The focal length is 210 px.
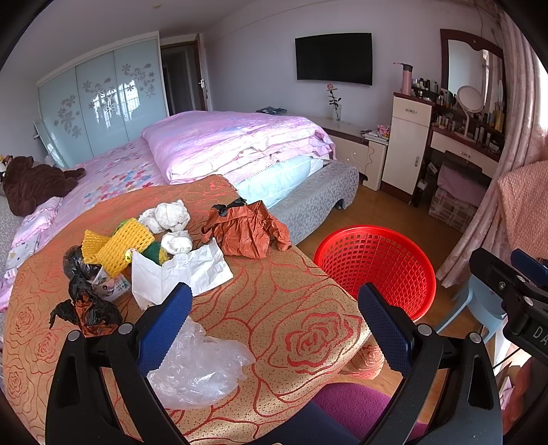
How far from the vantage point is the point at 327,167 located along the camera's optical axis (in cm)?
115.5

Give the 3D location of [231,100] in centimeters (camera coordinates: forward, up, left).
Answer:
(312.6, 221.3, 73.4)

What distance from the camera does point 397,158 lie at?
1268mm

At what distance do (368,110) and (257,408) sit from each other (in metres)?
2.080

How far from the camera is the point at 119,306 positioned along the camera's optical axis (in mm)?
193

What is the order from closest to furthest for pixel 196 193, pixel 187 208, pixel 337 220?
1. pixel 187 208
2. pixel 196 193
3. pixel 337 220

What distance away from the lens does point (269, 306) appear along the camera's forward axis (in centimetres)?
20.6

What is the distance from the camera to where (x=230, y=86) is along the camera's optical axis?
294.3cm

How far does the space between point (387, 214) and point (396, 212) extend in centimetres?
9.5

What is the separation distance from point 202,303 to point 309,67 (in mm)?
2352

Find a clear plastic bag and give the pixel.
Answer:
(199, 366)

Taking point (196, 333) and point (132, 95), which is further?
point (132, 95)

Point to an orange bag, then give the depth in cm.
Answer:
(247, 229), 24.3 cm

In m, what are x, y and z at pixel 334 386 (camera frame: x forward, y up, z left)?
(0.258, -0.253, -0.096)

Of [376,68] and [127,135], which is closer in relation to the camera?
[376,68]

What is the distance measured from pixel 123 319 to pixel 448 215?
1720 millimetres

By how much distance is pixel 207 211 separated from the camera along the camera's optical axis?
344 mm

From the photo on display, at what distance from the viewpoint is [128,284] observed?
0.671 feet

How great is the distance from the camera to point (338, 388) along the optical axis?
0.253m
